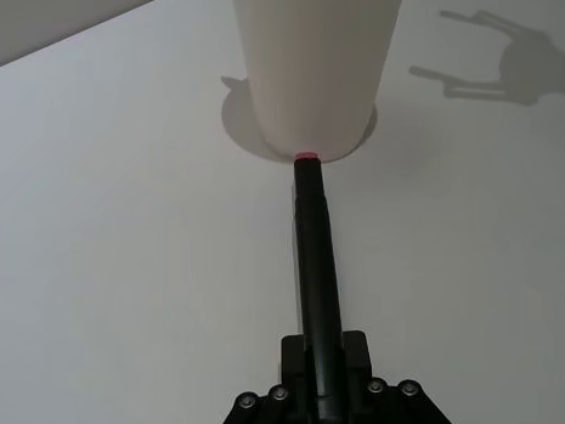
<question>How much distance separates the camera from point (84, 335)?
(a) 34.5 centimeters
(b) 11.7 centimeters
(c) 20.1 centimeters</question>
<answer>c</answer>
<question>nearer the camera? point (74, 264) or point (254, 156)
(a) point (254, 156)
(b) point (74, 264)</question>
<answer>b</answer>
<question>What is the depth value of point (474, 350)?
(a) 13.5 centimeters
(b) 19.5 centimeters</question>
<answer>b</answer>
<question>Kindly provide the distance between point (474, 350) and point (74, 264).
(a) 10.0 centimeters
(b) 31.7 centimeters
(c) 17.8 centimeters
(d) 56.4 centimeters</question>
<answer>c</answer>
